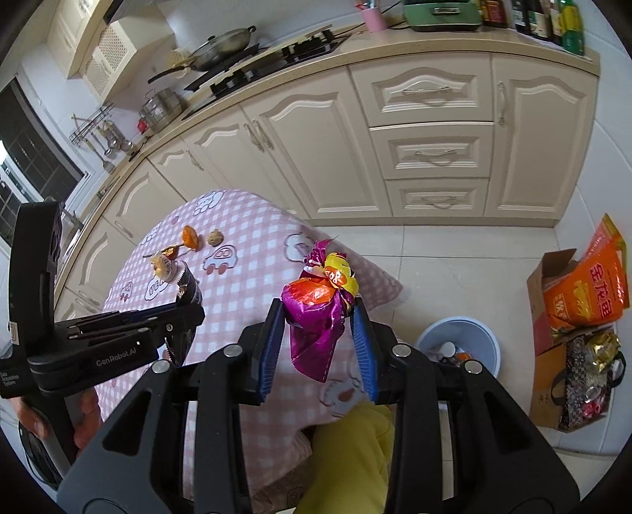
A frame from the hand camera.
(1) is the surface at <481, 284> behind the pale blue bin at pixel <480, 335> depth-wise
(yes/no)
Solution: yes
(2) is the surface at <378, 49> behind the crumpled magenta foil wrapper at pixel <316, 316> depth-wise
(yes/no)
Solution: yes
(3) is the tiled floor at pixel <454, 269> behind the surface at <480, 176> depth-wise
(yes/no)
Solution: yes
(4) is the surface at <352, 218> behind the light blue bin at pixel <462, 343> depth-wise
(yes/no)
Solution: yes
